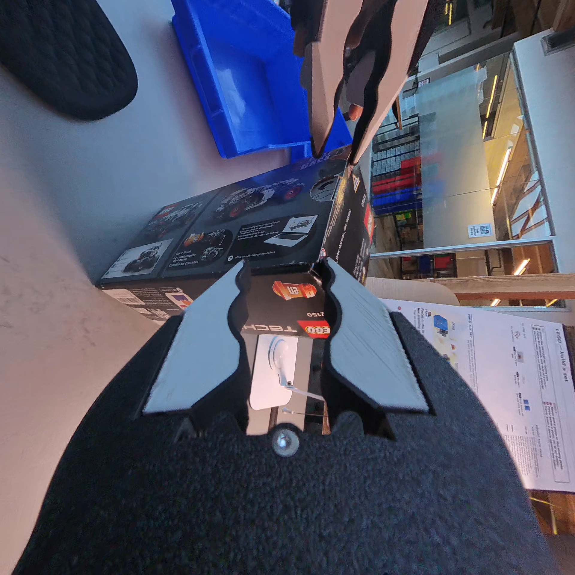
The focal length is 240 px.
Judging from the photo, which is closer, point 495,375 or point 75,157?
point 75,157

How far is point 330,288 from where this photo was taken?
0.109 metres

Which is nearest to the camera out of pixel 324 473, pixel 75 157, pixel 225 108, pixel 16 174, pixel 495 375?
pixel 324 473

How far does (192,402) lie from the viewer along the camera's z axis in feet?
0.208

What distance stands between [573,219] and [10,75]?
15.905 ft

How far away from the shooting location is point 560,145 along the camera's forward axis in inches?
134.16

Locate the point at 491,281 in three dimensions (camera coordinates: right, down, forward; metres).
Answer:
(1.871, -0.059, 2.211)

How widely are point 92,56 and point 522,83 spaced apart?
6282 millimetres

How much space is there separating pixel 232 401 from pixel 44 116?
13.13 inches

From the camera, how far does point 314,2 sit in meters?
0.141

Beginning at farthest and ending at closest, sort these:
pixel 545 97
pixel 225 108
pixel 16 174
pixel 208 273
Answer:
pixel 545 97, pixel 225 108, pixel 16 174, pixel 208 273

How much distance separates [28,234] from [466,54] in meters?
7.383

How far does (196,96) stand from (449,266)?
5585mm

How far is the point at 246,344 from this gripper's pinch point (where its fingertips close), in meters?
0.351

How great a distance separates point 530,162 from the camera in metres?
3.696

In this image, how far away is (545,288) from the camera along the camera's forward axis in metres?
2.019

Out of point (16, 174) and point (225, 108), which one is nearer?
point (16, 174)

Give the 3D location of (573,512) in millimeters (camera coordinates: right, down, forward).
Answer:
(2901, 2287, 2449)

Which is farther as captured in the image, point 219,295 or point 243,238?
point 243,238

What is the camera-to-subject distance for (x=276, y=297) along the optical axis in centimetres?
16.5

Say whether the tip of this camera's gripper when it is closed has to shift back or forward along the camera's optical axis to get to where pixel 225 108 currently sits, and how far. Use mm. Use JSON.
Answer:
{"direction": "forward", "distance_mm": 214}

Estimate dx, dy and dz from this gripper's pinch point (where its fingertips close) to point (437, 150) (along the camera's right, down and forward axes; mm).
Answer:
(2708, -2455, 4205)

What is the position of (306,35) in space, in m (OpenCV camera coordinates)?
(0.012, -0.161, 0.154)

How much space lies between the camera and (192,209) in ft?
0.845

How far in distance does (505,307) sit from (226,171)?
4082 millimetres

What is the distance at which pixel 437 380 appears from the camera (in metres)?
0.069

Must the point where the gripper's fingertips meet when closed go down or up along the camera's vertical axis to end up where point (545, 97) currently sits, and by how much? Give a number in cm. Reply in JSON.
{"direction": "up", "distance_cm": 289.6}
